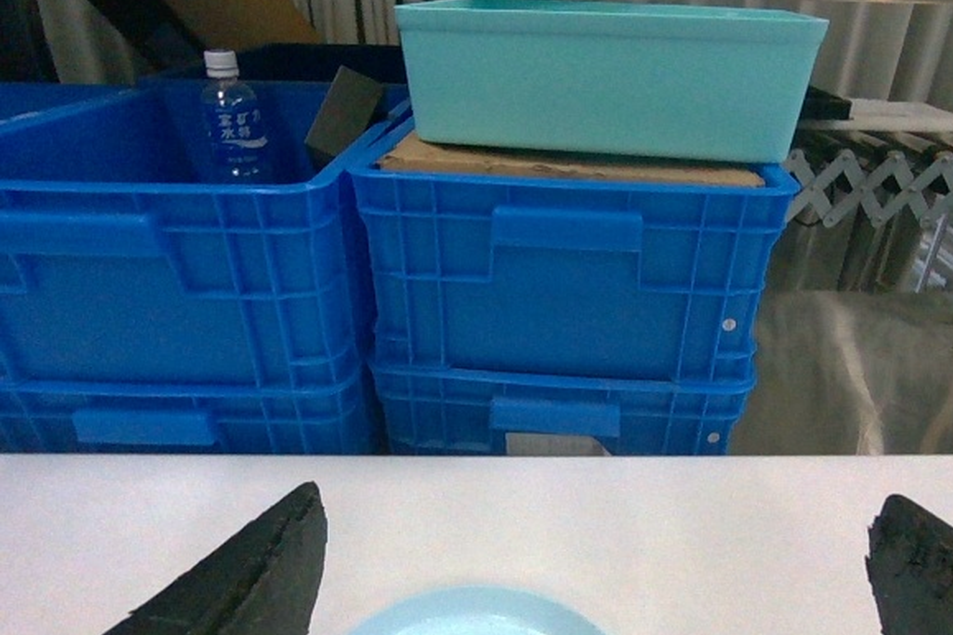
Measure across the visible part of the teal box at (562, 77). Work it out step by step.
Actual span ≈ 29.8 cm
Opposite edges: (407, 70), (807, 88)
Span in the image = sqrt((807 - 407)^2 + (88 - 70)^2) = 400 px
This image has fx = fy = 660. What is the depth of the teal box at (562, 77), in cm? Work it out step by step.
Distance from the camera = focal length * actual span / span in the image = 660 * 29.8 / 400 = 49.2 cm
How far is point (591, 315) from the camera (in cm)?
50.3
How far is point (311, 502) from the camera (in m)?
0.093
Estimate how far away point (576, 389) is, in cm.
52.9
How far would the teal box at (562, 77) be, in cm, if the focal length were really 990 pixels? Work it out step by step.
Distance from the camera = focal length * actual span / span in the image = 990 * 29.8 / 400 = 73.8 cm
